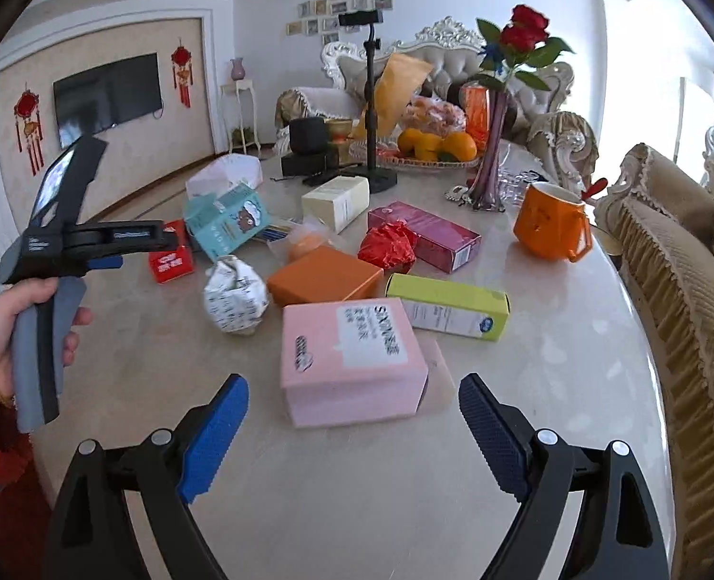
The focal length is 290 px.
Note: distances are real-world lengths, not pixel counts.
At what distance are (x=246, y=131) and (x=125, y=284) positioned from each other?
3.50m

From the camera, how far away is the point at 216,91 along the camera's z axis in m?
2.56

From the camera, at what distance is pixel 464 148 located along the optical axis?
489mm

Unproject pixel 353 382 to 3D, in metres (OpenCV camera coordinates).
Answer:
(-0.002, 0.044, 0.134)

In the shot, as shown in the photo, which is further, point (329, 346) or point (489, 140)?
point (489, 140)

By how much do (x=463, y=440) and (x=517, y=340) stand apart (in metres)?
0.10

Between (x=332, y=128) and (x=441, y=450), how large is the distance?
629 mm

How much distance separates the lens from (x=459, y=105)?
1.38m

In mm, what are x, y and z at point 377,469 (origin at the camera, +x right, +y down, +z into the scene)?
(11, 98, 138)

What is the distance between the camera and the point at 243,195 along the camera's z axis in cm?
29.5

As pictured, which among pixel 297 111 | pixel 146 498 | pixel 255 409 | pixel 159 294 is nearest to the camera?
pixel 146 498

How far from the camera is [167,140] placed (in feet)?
7.80

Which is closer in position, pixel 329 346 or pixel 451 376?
pixel 329 346

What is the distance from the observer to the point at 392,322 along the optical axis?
0.17 m

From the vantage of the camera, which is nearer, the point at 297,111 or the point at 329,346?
the point at 329,346

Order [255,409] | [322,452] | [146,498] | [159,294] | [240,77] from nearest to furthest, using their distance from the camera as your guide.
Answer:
[146,498]
[322,452]
[255,409]
[159,294]
[240,77]

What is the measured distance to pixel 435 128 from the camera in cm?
68.1

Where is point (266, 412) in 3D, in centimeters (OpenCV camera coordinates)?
(-5.7, 7.7, 16.7)

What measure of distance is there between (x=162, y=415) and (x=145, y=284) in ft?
0.63

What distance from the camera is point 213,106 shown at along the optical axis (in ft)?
8.63

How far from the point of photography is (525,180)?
0.44m

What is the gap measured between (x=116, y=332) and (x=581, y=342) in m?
0.44

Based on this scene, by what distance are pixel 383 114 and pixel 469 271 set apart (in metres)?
0.53
